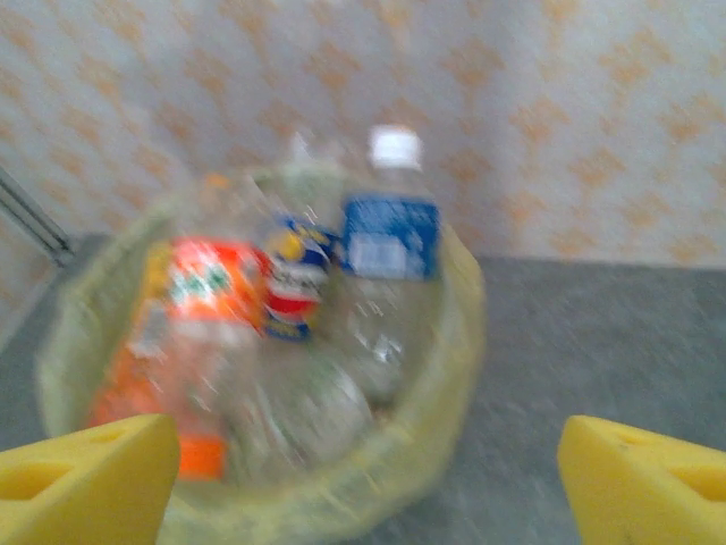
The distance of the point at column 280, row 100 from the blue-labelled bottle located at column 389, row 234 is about 316 mm.
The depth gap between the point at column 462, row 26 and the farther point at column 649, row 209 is 123 mm.
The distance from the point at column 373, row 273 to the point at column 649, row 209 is 433 mm.
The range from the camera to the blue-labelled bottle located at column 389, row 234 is 256 mm.
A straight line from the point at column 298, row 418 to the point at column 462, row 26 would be 365 mm long.
